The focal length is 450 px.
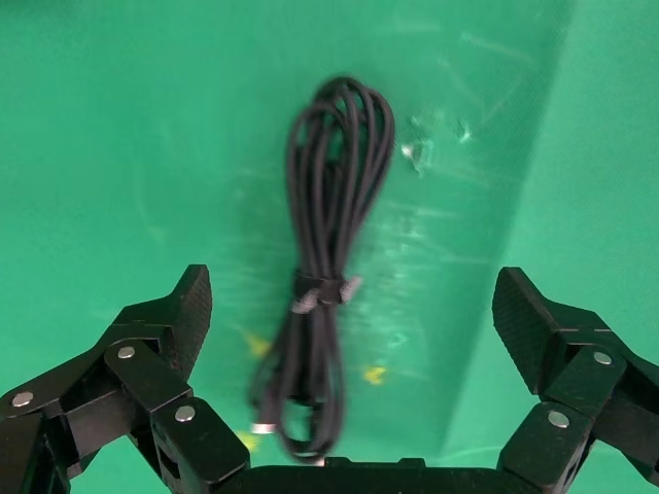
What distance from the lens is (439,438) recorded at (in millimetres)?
250

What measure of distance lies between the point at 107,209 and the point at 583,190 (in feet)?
0.78

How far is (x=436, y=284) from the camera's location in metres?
0.23

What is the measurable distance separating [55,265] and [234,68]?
144 mm

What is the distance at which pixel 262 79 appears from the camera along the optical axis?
0.21 meters

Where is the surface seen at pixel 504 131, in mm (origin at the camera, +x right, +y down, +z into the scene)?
(82, -55, 211)

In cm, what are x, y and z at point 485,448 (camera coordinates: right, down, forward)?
(8.8, 11.3, 24.9)

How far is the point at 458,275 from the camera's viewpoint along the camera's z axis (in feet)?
0.75

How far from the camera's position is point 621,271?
0.727 feet

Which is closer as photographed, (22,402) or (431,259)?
(22,402)

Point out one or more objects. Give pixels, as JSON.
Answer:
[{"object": "data cable", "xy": [334, 207]}]

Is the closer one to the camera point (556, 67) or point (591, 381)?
point (591, 381)

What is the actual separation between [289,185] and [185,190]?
5.6 centimetres

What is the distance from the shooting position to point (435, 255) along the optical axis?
0.745ft

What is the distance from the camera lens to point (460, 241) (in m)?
0.22

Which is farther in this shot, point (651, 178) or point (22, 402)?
point (651, 178)

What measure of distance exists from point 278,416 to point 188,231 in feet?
0.36

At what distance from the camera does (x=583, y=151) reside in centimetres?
21.1
